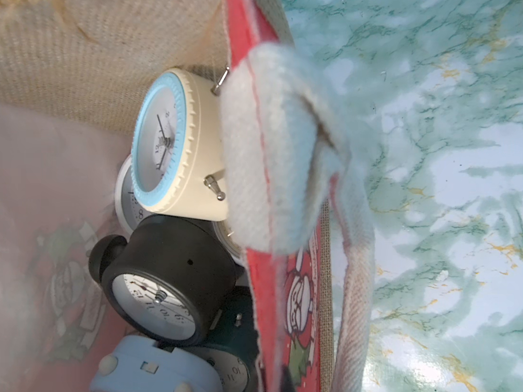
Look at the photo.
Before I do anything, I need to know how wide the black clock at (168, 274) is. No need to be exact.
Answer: 3 inches wide.
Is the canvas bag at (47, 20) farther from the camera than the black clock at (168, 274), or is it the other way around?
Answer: The black clock, by depth.
